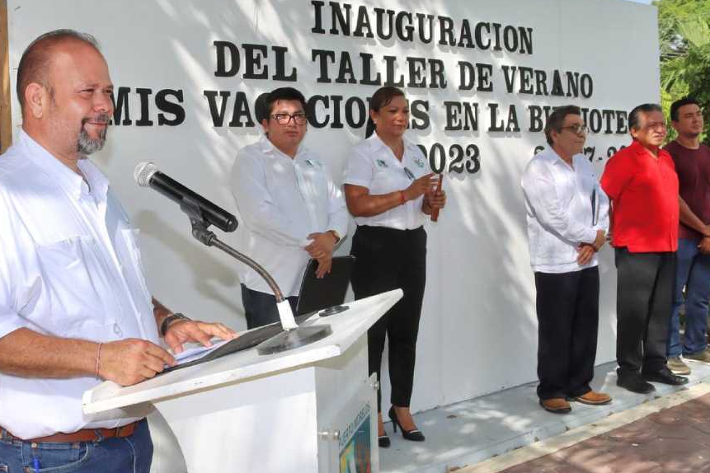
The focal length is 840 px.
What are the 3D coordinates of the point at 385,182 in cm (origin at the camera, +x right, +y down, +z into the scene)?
(18, -32, 499)

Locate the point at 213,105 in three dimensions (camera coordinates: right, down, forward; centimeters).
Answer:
(-79, -73, 472)

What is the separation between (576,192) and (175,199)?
4.01 meters

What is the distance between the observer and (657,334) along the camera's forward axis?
247 inches

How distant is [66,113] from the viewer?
1961 millimetres

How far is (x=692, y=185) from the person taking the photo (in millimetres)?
6635

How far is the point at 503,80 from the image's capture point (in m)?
6.31

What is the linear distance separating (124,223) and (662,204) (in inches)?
184

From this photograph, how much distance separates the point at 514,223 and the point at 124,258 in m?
4.59

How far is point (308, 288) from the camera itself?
174 inches

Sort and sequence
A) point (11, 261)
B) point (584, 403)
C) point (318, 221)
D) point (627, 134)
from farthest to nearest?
point (627, 134) → point (584, 403) → point (318, 221) → point (11, 261)

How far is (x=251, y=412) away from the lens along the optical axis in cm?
190

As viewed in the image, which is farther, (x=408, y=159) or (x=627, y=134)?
(x=627, y=134)

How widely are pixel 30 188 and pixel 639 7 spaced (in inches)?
268

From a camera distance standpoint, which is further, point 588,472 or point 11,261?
point 588,472

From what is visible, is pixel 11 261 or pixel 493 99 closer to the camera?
pixel 11 261

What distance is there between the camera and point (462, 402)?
19.6 feet

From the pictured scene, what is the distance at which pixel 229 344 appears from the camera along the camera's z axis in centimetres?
208

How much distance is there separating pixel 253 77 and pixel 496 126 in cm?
209

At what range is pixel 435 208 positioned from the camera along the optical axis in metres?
5.08

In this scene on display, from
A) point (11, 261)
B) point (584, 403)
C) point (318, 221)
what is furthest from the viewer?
point (584, 403)

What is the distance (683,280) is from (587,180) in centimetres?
155

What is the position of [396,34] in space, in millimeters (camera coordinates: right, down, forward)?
(273, -1348, 5657)
